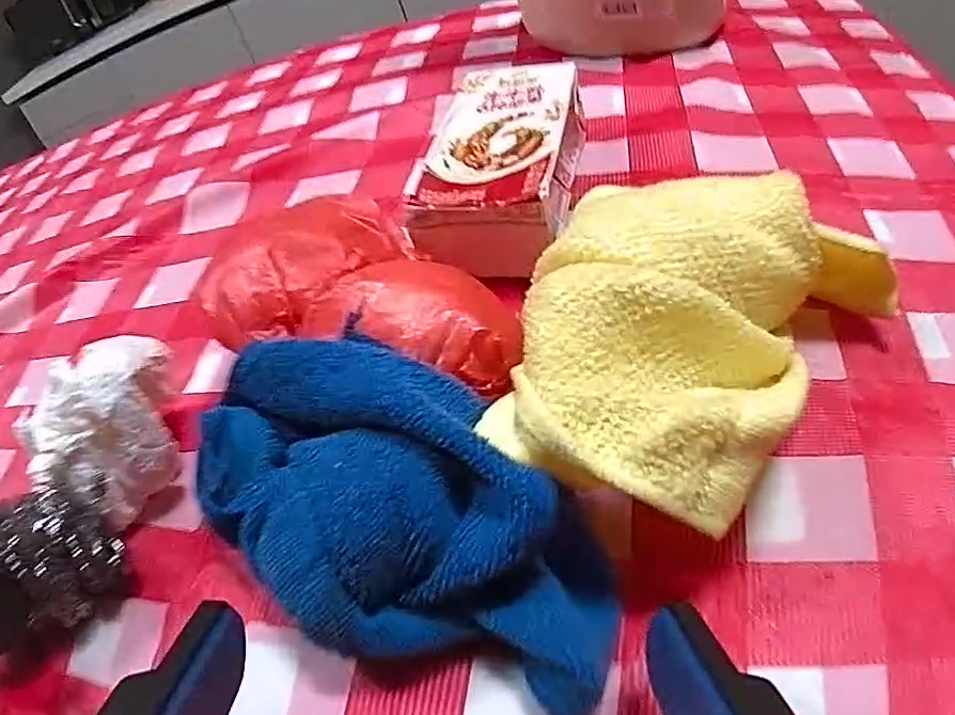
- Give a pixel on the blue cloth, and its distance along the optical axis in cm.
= (x=389, y=503), 13.5 centimeters
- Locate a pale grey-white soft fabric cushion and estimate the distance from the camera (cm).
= Not in frame
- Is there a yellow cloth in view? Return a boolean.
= True
